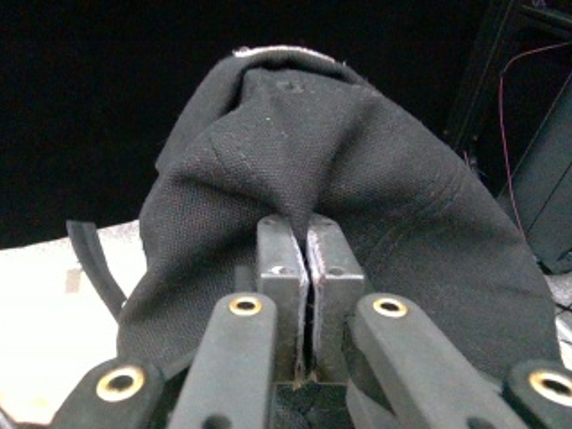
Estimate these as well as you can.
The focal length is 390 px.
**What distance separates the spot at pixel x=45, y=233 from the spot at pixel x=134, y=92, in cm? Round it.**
roughly 53 cm

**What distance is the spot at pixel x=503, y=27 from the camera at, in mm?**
roughly 1166 mm

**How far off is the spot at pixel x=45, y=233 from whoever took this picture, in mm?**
roughly 1124 mm

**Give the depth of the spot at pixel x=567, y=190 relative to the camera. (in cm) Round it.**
roughly 122 cm

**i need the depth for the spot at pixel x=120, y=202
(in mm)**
roughly 1148 mm

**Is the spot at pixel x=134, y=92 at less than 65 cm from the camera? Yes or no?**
no

